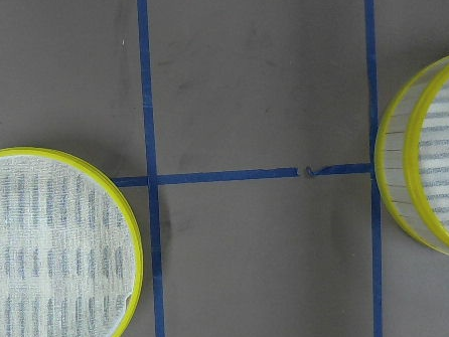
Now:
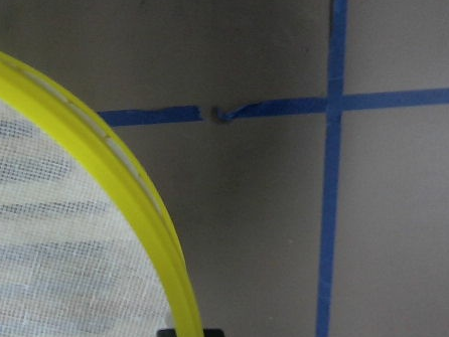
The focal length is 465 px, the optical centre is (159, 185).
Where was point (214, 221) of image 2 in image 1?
[307, 240]
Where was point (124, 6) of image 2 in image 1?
[256, 112]
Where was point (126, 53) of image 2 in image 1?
[256, 137]
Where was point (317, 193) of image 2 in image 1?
[369, 222]
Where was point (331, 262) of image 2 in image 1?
[381, 268]
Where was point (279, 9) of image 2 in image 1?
[341, 115]
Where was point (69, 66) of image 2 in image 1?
[224, 144]
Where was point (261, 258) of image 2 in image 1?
[336, 265]
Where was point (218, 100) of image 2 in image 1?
[308, 164]
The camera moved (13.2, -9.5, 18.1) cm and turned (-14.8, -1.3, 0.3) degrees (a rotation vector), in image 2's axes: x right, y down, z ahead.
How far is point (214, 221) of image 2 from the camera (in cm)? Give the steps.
In image 1: (307, 240)
Lens distortion: small
With the camera's turn undone = (307, 240) rotated by (14.8, 1.3, -0.3) degrees = (319, 118)
Parallax in x = 319 - 214 = 105 px
Pixels from centre = 319 - 159 = 160 px
Depth = (focal length · move right - pixels from centre · move ahead) / parallax = (465 · 13.2 - 160 · 18.1) / 105 = (6138 - 2896) / 105 = 3242 / 105 = 30.9 cm
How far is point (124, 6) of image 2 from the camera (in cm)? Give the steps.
In image 1: (256, 112)
Lens distortion: small
With the camera's turn undone = (256, 112) rotated by (14.8, 1.3, -0.3) degrees = (275, -21)
Parallax in x = 275 - 124 = 151 px
Pixels from centre = 275 - 159 = 116 px
Depth = (focal length · move right - pixels from centre · move ahead) / parallax = (465 · 13.2 - 116 · 18.1) / 151 = (6138 - 2099.6) / 151 = 4038.4 / 151 = 26.7 cm
